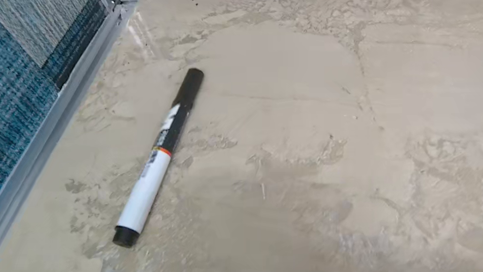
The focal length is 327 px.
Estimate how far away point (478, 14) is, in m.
0.305
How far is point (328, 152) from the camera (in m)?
0.241
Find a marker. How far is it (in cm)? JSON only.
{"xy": [157, 157], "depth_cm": 24.0}
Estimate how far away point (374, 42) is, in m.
0.300
